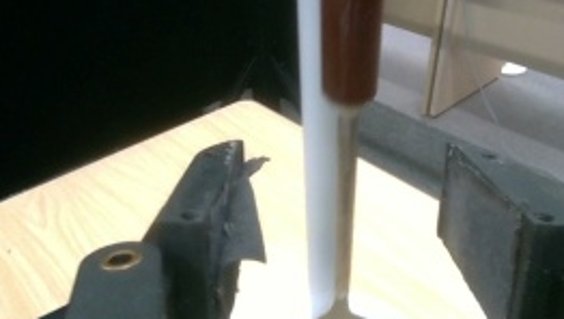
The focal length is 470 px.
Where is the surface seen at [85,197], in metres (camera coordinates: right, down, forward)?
(-0.239, 0.045, 0.579)

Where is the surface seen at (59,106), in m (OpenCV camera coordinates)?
(-0.544, -0.130, 1.161)

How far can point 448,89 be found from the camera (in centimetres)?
177.8

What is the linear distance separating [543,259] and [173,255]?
57 mm

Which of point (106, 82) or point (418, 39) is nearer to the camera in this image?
point (106, 82)

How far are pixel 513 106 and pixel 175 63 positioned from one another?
135.3 centimetres

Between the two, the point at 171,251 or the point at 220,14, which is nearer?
the point at 171,251

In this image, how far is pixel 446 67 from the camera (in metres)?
1.698

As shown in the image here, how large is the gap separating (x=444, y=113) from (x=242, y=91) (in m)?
0.828

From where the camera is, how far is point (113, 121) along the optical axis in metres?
1.294

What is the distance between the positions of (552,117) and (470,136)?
38.7 cm

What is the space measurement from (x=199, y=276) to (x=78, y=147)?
1.299 m

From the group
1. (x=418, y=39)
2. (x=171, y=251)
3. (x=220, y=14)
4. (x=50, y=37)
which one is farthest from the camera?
(x=418, y=39)

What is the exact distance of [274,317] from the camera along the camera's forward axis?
43.1 centimetres

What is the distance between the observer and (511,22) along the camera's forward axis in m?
1.433

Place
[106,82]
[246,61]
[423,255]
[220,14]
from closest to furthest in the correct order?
1. [423,255]
2. [106,82]
3. [220,14]
4. [246,61]

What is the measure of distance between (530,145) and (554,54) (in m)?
0.384

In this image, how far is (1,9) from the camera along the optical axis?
3.167ft

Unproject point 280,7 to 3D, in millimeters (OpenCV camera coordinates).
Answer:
(-2, -467, 1422)

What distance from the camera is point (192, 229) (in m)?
0.071

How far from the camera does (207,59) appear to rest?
1.414m

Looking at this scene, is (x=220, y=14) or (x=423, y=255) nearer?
(x=423, y=255)

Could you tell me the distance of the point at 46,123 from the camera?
1.160 meters
